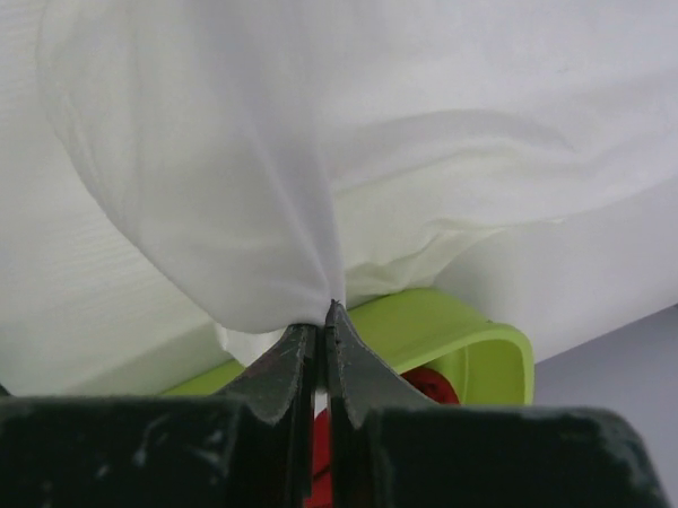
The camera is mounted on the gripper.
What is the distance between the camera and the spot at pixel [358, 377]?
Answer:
Approx. 3.4 inches.
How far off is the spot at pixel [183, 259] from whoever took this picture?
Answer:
Approx. 6.8 inches.
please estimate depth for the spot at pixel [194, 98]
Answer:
Approx. 7.0 inches.
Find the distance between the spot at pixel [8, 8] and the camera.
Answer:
Approx. 6.4 inches.
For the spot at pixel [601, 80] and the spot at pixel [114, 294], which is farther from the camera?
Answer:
The spot at pixel [601, 80].
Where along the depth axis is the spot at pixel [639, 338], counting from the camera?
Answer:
Approx. 23.1 inches.
